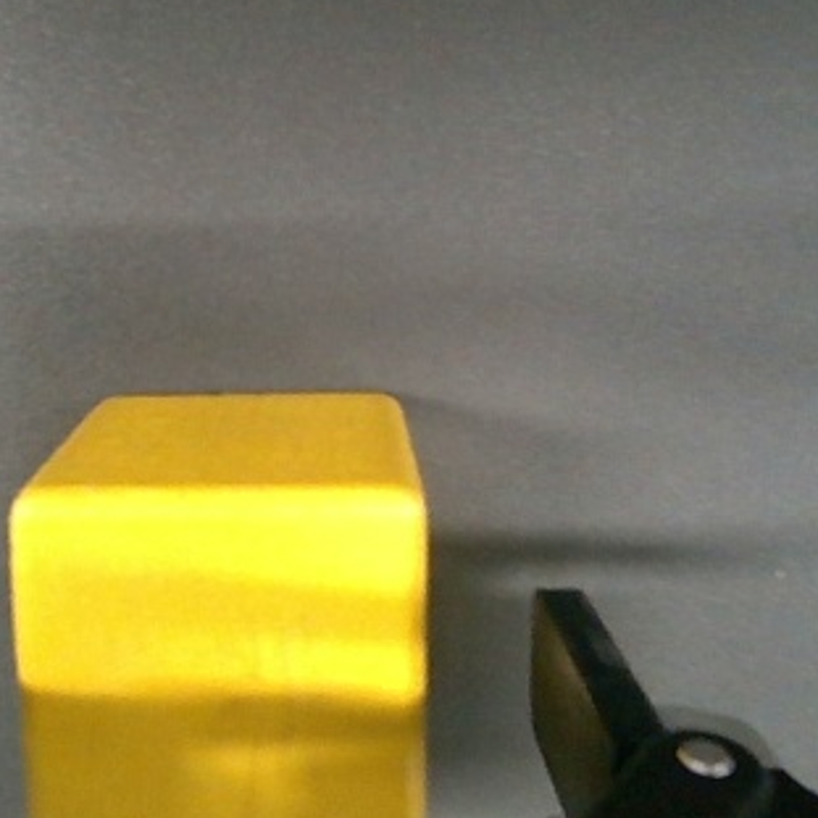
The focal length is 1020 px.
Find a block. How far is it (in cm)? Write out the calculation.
Position in the image: (222, 632)
Edge pixels: (14, 633), (427, 633)
Size in the image = 427 - 14 = 413 px
Physical size ≈ 4.8 cm
Depth = focal length * physical size / size in the image = 1020 * 4.8 / 413 = 11.9 cm
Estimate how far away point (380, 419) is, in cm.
14.8
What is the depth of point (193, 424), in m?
0.146
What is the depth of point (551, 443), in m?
0.163
